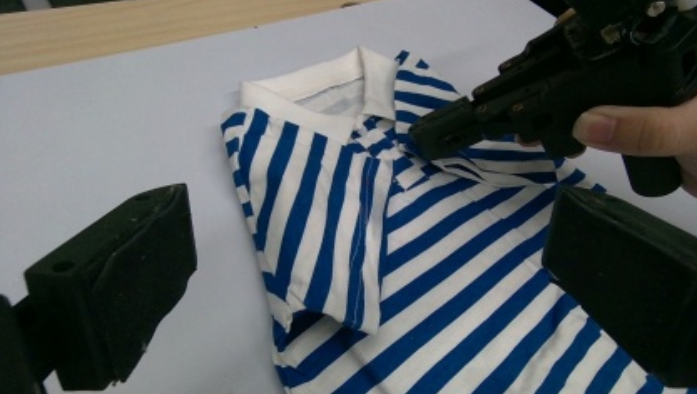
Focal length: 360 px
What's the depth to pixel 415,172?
about 24.0 cm
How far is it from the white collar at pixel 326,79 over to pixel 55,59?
about 19.5 cm
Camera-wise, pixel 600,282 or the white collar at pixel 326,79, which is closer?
pixel 600,282
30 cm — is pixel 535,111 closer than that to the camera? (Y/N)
Y
